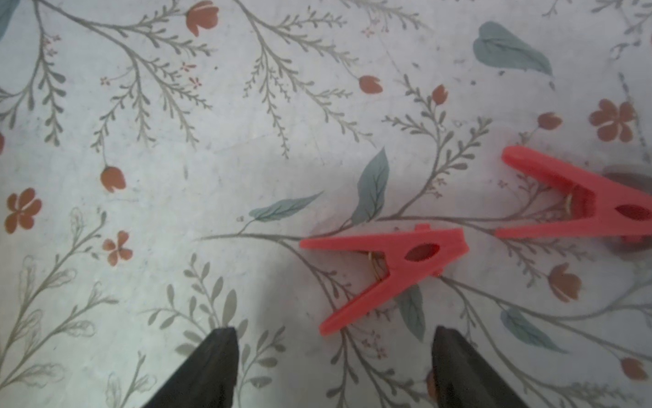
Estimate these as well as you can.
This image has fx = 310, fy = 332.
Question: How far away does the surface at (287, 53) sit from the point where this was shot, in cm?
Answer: 12.7

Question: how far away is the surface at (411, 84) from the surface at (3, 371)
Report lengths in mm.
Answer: 186

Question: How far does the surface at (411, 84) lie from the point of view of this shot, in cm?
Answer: 12.1

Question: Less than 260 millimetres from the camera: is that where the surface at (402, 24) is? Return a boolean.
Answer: true

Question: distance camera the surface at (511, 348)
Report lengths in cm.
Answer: 10.9

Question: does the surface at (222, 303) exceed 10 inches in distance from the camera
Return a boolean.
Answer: false

